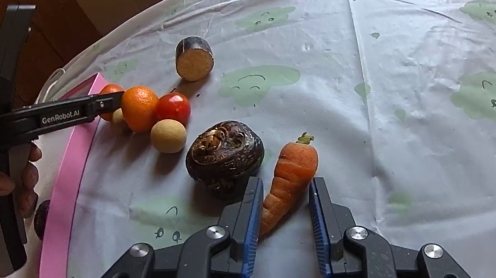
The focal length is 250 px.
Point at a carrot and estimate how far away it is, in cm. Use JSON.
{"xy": [296, 166], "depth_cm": 12.3}
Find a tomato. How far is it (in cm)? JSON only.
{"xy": [174, 105], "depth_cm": 18.2}
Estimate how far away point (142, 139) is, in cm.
19.9
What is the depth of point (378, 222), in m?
0.109
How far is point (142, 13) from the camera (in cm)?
37.5
